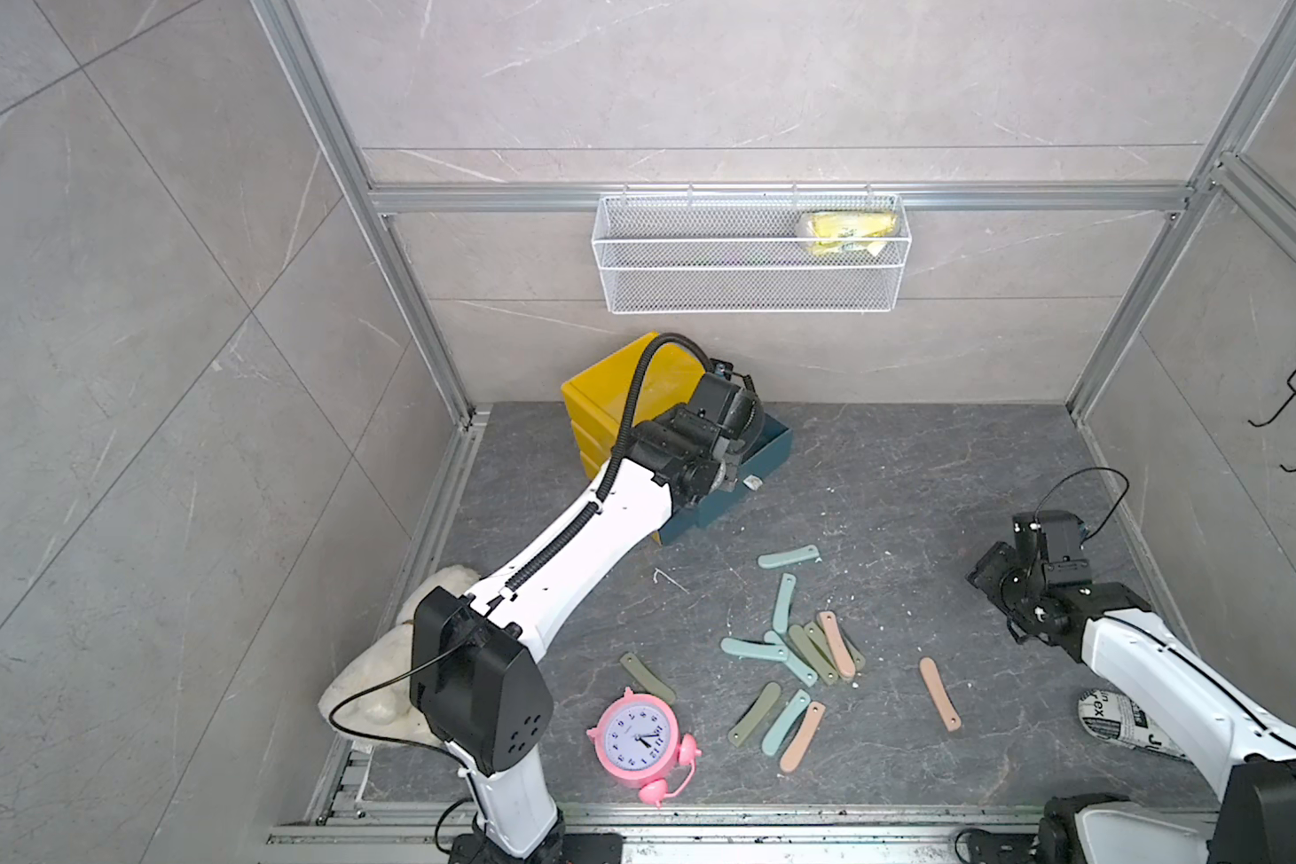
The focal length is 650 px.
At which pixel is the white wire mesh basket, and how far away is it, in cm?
(797, 253), 91.4 cm
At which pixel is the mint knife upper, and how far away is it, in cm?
(776, 559), 101.6 cm
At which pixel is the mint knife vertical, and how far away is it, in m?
(782, 608), 0.964 m
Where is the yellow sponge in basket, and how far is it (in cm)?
(831, 232), 86.6 cm
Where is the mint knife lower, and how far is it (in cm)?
(773, 740), 84.4 cm
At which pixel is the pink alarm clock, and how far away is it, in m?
(639, 738), 0.822 m
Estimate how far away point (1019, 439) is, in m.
1.190
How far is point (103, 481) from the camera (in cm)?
57.1
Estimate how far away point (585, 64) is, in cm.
80.7
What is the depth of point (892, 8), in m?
0.763
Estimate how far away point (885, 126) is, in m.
0.870
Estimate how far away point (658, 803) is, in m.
0.796
